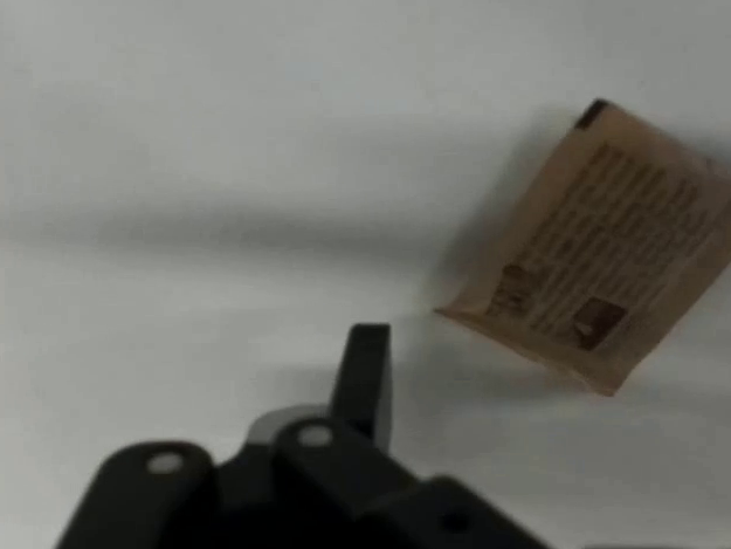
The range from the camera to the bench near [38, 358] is 18.6 cm.
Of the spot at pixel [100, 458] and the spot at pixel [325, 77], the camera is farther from the spot at pixel [100, 458].
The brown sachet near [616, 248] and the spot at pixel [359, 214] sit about 5.3 cm from each other.
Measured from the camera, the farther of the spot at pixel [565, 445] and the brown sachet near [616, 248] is the spot at pixel [565, 445].
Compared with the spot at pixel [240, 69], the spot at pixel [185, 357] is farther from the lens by 3.9 cm.
